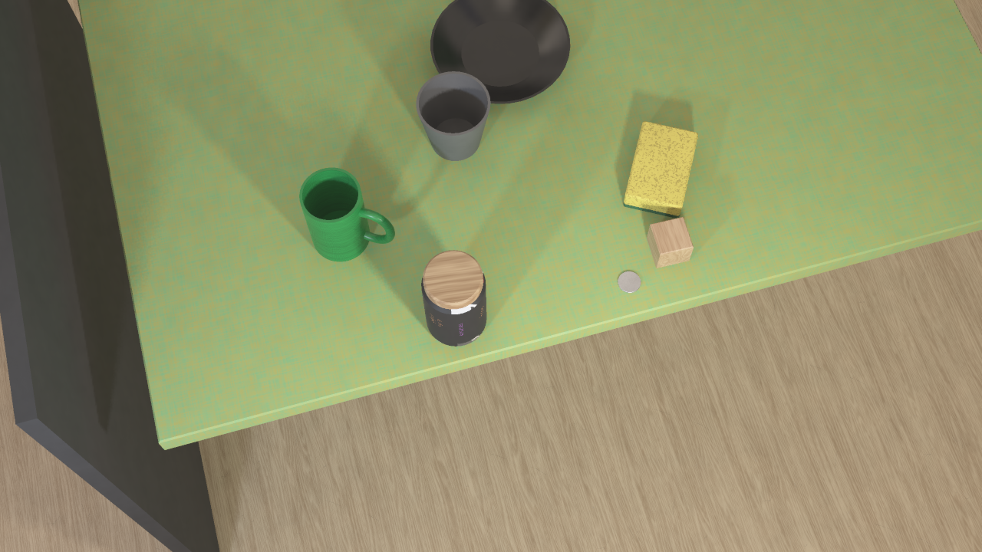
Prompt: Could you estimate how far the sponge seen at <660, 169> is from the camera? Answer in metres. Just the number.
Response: 1.42

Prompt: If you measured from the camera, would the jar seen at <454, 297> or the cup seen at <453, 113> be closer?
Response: jar

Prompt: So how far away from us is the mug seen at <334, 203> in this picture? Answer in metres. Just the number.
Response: 1.41

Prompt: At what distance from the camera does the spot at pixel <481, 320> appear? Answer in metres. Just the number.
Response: 1.33

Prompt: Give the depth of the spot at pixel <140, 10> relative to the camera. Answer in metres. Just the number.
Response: 1.54

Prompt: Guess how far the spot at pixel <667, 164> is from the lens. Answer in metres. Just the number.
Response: 1.42

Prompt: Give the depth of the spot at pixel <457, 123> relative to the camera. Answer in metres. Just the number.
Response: 1.47

